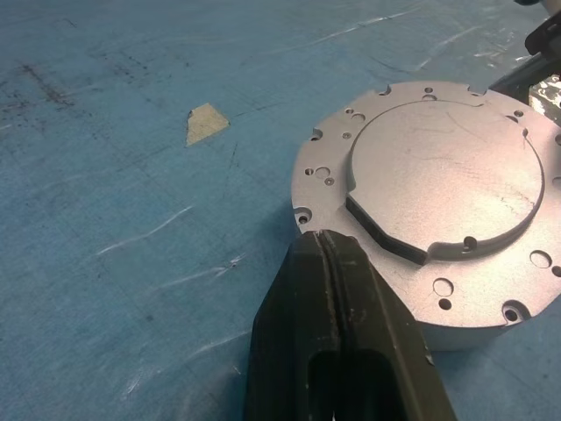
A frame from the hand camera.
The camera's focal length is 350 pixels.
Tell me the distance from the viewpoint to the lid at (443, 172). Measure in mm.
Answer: 109 mm.
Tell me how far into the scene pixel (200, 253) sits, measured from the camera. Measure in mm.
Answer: 133 mm.
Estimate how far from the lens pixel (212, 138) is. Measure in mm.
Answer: 179 mm.
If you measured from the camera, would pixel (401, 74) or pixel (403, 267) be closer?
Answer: Pixel (403, 267).
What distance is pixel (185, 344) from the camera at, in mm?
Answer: 110 mm.
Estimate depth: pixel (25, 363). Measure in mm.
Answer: 102 mm.
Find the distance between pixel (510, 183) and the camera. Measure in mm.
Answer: 104 mm.
